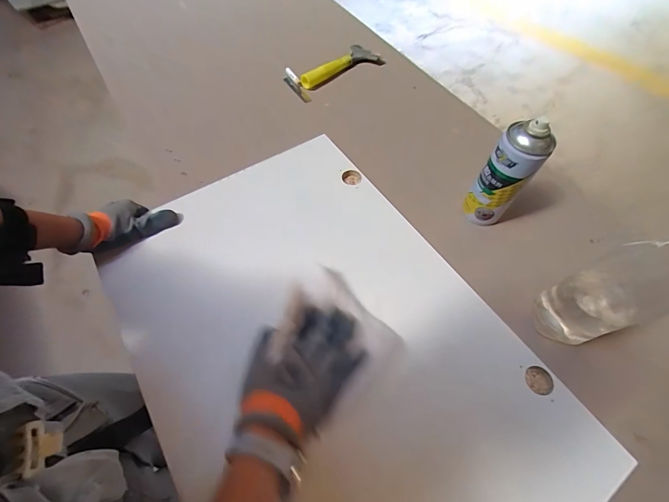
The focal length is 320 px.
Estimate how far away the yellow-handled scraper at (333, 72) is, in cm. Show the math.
Opposite edges: (290, 88), (367, 49)
Physical span ≈ 20.2 cm
Span in the image = √((367 − 290)² + (88 − 49)²) = 86 px
Distance = focal length × physical span / span in the image = 320 × 20.2 / 86 = 75.2 cm
